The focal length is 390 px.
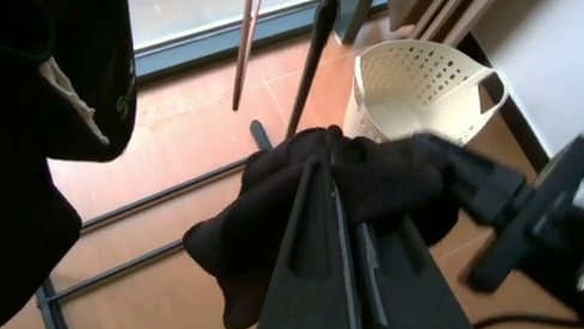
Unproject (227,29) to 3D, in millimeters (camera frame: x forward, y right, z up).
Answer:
(1424, -235, 489)

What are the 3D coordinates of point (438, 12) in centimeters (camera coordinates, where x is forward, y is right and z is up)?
(135.7, 51.7, 53.9)

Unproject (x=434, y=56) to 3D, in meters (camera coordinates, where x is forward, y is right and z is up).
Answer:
(1.226, 0.455, 0.346)

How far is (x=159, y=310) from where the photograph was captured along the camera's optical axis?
113.0cm

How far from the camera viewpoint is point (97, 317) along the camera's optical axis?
1.106 metres

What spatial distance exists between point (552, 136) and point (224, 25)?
48.10 inches

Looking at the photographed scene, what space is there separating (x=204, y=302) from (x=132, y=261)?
0.244 metres

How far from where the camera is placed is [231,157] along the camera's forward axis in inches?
51.70

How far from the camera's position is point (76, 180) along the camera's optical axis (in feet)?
4.042

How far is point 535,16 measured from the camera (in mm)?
1200

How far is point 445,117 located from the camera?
1.271 meters

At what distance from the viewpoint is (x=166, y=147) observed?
1301 millimetres

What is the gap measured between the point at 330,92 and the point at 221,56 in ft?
1.370

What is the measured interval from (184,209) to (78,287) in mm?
364

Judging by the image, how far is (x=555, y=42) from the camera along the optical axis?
3.826 feet

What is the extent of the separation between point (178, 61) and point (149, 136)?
27.8 cm

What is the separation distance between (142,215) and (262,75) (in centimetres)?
64.1

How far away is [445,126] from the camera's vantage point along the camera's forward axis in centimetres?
126.5
